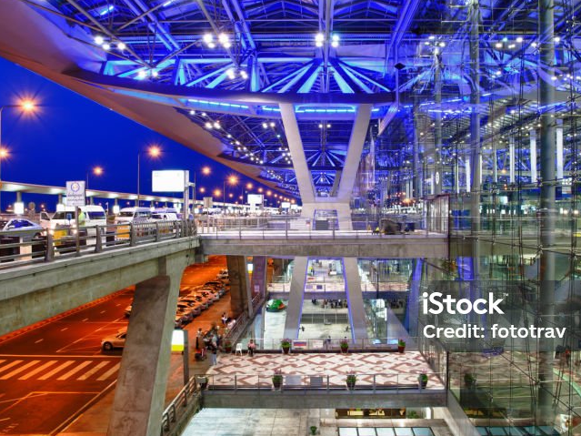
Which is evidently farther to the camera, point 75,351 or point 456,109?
point 75,351

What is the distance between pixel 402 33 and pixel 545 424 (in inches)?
850

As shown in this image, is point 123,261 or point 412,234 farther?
point 412,234

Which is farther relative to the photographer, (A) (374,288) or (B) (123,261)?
(A) (374,288)

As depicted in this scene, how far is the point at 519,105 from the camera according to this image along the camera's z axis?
1323 centimetres

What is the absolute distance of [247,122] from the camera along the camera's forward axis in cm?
5030

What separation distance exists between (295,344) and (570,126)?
67.4ft

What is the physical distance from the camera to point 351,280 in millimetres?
29120

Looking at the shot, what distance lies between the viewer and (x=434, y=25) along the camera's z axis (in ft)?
73.8

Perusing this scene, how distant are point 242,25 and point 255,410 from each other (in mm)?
21564

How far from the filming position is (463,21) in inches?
715

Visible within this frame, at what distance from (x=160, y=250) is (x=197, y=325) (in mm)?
20671

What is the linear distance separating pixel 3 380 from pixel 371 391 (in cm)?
1864

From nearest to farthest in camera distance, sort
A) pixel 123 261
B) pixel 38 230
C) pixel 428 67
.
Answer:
pixel 38 230 → pixel 123 261 → pixel 428 67

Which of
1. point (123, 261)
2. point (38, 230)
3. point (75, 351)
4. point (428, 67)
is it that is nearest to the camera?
point (38, 230)

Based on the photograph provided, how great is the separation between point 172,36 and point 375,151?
23359 mm

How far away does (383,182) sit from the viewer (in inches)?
1613

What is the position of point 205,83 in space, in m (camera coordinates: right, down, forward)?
(-5.58, -8.93, 29.65)

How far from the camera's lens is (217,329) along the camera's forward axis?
31.5m

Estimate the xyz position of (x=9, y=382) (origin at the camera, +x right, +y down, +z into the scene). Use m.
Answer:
(-13.93, 8.20, 23.17)

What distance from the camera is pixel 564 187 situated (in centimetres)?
1188

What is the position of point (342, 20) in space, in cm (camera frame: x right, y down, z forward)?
(319, -1194, 2645)

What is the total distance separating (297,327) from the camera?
97.7 feet
